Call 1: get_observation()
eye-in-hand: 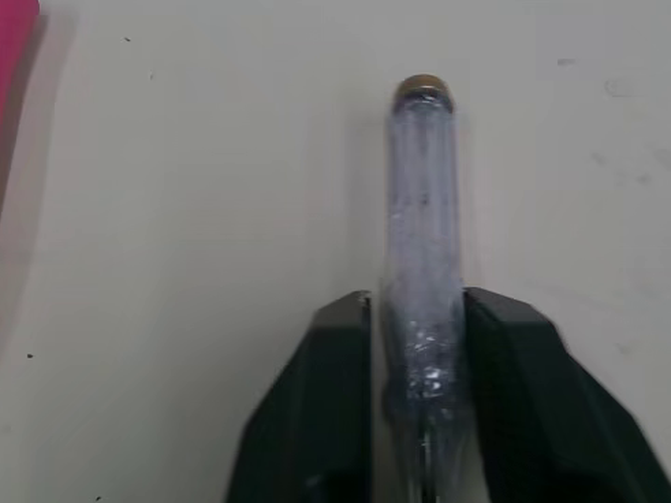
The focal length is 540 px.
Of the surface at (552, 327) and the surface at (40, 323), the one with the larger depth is the surface at (40, 323).
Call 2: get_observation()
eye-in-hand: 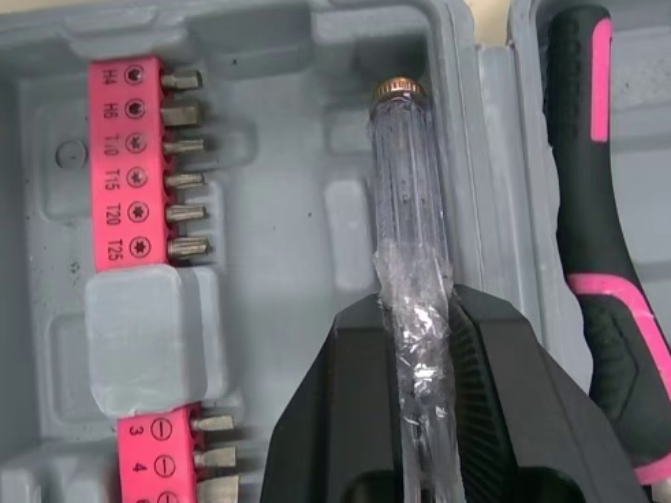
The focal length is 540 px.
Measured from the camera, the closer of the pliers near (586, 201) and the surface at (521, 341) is the surface at (521, 341).
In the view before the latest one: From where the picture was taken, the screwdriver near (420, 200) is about 102 mm away.
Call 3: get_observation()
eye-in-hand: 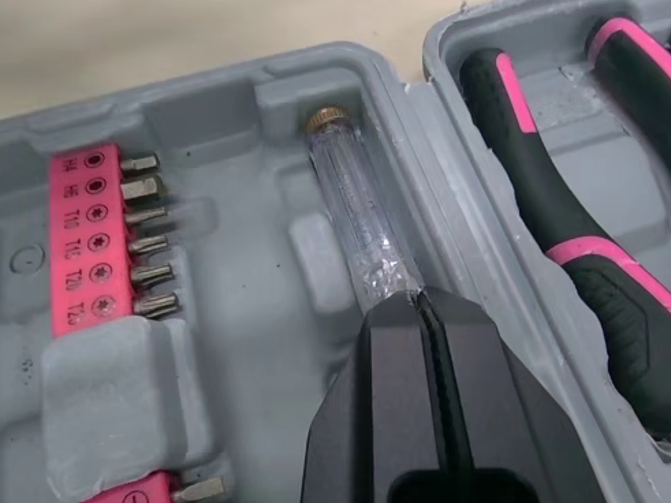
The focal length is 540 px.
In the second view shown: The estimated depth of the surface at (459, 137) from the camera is 111 mm.
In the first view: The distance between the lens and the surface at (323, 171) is 116 mm.
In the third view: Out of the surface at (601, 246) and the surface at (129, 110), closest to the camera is the surface at (601, 246).
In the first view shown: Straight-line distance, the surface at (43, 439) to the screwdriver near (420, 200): 78 mm.
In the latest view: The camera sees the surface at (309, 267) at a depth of 118 mm.
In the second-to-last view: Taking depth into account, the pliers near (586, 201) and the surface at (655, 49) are 43 mm apart.
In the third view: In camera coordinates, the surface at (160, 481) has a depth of 96 mm.
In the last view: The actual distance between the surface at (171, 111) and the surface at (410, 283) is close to 74 mm.
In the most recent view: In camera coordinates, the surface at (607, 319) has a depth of 102 mm.
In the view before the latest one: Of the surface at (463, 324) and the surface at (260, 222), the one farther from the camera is the surface at (260, 222).
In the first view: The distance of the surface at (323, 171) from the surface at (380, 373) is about 46 mm.
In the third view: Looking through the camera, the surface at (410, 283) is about 111 mm away.
